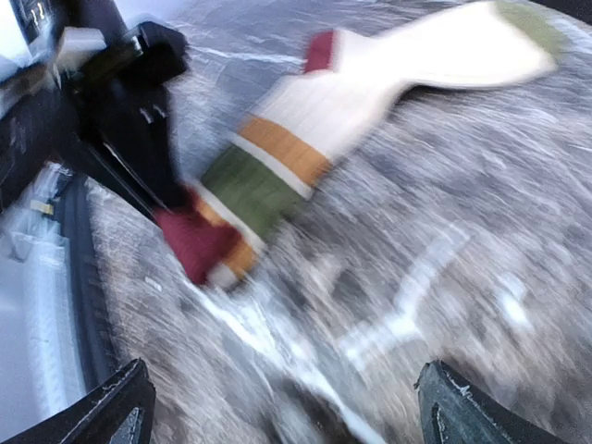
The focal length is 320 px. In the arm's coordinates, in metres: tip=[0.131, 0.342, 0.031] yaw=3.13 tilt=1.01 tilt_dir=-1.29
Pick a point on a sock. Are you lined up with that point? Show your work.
Sock: at (277, 176)
Going straight down, the gripper lands at: (318, 382)
Gap right in the image ≈ -0.017 m
Gap up in the image ≈ 0.104 m
Image right, in the arm's axes = (cos(yaw), sin(yaw)) = (cos(3.13), sin(3.13)) = (-1.000, 0.012)
Image up, in the arm's axes = (-sin(yaw), cos(yaw)) = (-0.012, -1.000)
Move = gap right × image right + gap up × image up = -0.017 × (-1.000, 0.012) + 0.104 × (-0.012, -1.000) = (0.016, -0.104) m
Target = tip + move = (0.131, 0.342) + (0.016, -0.104) = (0.147, 0.238) m
Distance to move = √(0.016² + (-0.104)²) = 0.105 m
Lined up (within 0.02 m)? 0.105 ≥ 0.02, so no
